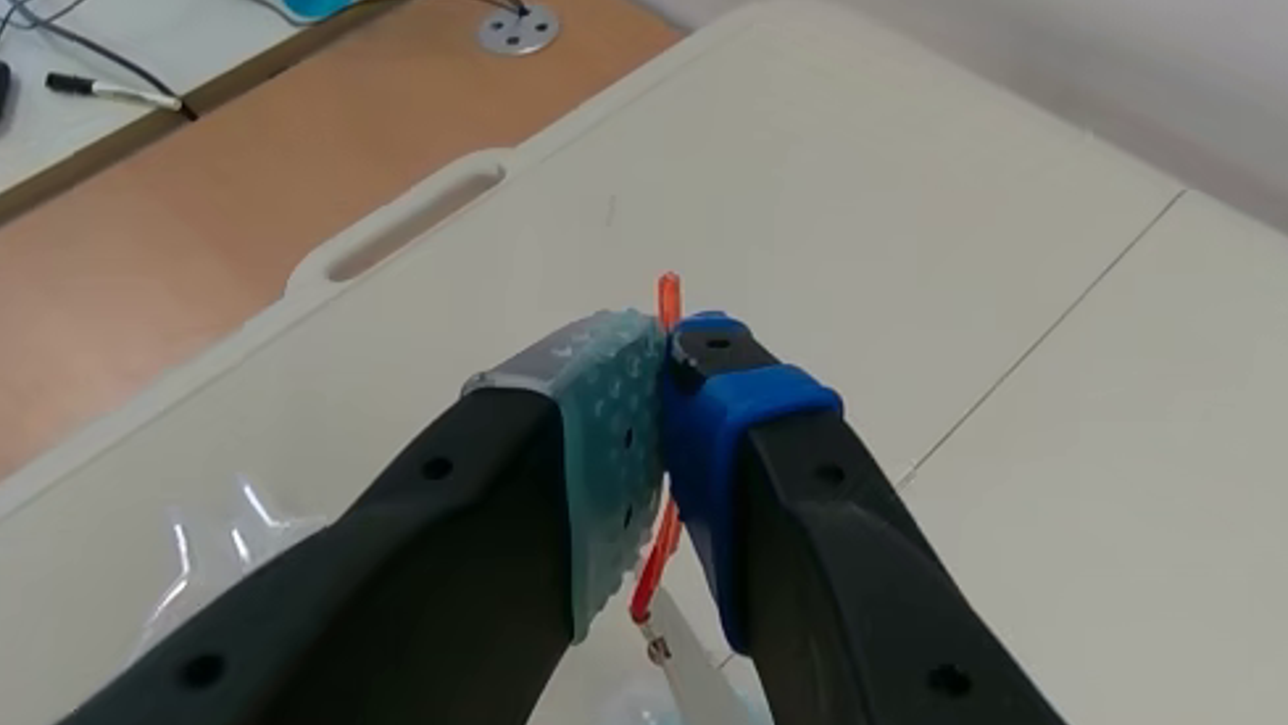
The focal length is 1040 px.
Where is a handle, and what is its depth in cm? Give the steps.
Location: (464, 180)
Opposite edges: (286, 294), (513, 151)
Apparent size = √((513 − 286)² + (294 − 151)²) = 268 px
True size ≈ 13.5 cm
Depth = focal length × true size ÷ apparent size = 1040 × 13.5 ÷ 268 = 52.4 cm
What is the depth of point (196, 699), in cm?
6.2
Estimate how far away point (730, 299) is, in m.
0.471
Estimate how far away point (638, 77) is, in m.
0.566
